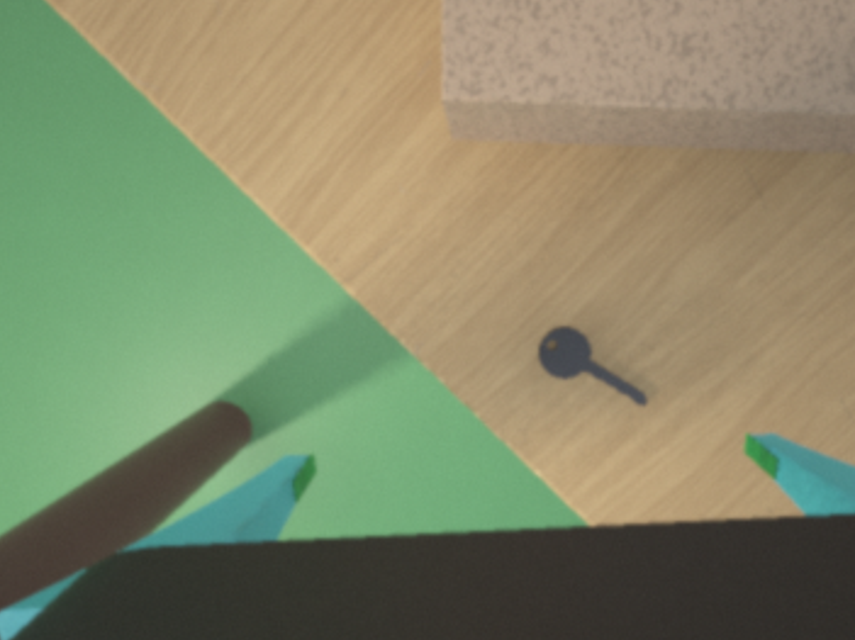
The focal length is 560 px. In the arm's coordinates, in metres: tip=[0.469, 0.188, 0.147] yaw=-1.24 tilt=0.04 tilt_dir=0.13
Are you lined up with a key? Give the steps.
Key: pixel (578, 361)
Going straight down, the gripper lands at: (509, 367)
Gap right in the picture ≈ 0.027 m
Gap up in the picture ≈ 0.002 m
Picture right, in the arm's axes = (cos(yaw), sin(yaw)) = (cos(-1.24), sin(-1.24)) = (0.325, -0.946)
Picture up, in the arm's axes = (-sin(yaw), cos(yaw)) = (0.946, 0.325)
Move = gap right × picture right + gap up × picture up = 0.027 × (0.325, -0.946) + 0.002 × (0.946, 0.325) = (0.011, -0.025) m
New position = tip + move = (0.469, 0.188) + (0.011, -0.025) = (0.480, 0.163) m
Length of the move = √(0.011² + (-0.025)²) = 0.027 m
Lined up (within 0.02 m)? 0.027 ≥ 0.02, so no
